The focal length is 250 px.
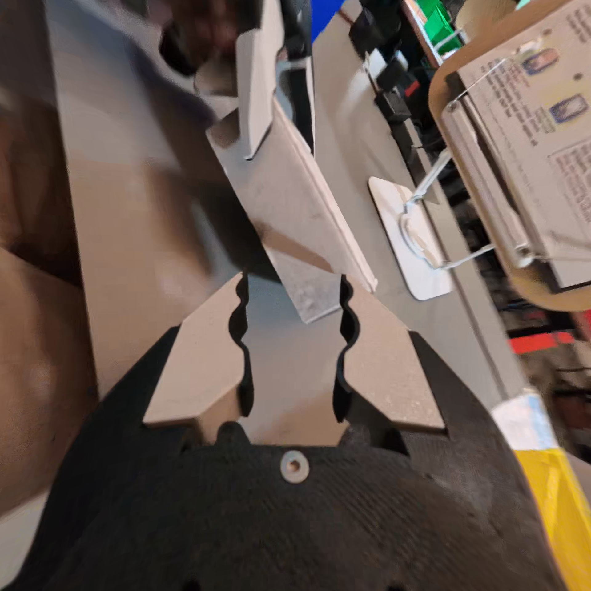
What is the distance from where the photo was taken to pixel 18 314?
18.3 centimetres

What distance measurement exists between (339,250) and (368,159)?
38.4 cm

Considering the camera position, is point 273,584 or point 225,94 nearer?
point 273,584

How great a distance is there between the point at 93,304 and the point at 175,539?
0.15m

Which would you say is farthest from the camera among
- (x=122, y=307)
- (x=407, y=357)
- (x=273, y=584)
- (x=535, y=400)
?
(x=535, y=400)

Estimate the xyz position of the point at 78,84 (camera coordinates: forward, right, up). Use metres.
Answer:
(0.186, -0.163, 0.158)

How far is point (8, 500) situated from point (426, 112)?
234.7cm

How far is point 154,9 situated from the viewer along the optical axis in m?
0.23

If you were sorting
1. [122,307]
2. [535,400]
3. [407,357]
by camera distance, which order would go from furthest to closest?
[535,400] > [122,307] > [407,357]

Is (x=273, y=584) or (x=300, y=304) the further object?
(x=300, y=304)

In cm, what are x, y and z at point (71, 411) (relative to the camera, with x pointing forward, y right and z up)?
(18.4, -16.7, -8.6)

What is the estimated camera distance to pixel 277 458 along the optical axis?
0.05 metres

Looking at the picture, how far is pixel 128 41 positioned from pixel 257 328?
28.6 centimetres

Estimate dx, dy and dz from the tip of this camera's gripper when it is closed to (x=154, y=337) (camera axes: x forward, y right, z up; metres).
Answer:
(0.009, -0.092, -0.042)

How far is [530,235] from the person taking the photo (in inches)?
10.67

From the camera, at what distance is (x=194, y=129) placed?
237mm

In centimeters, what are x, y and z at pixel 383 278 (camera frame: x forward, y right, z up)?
(35.2, 12.5, 2.5)

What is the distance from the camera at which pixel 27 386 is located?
17.3 centimetres

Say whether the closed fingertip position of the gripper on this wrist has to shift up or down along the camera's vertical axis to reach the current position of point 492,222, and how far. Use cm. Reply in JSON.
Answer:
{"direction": "up", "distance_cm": 7.2}

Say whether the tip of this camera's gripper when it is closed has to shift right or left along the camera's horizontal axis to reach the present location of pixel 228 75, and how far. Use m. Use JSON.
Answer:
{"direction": "left", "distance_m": 0.043}

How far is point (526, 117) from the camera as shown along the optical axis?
0.27m

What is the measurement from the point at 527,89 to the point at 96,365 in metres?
0.47

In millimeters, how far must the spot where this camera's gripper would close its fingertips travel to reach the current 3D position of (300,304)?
27

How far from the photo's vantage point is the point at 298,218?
16.2cm

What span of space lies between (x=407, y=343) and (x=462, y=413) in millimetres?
26

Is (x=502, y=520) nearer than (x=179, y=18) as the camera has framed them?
Yes

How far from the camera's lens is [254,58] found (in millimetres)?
141
